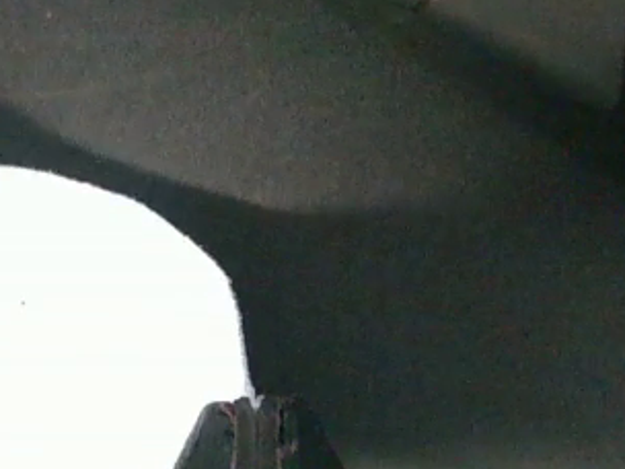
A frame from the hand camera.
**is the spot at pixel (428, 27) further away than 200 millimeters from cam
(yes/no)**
No

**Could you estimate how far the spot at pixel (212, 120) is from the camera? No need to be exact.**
13 centimeters

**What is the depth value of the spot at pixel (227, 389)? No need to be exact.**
12 centimeters

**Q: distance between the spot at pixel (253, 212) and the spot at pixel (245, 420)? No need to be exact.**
5 centimeters

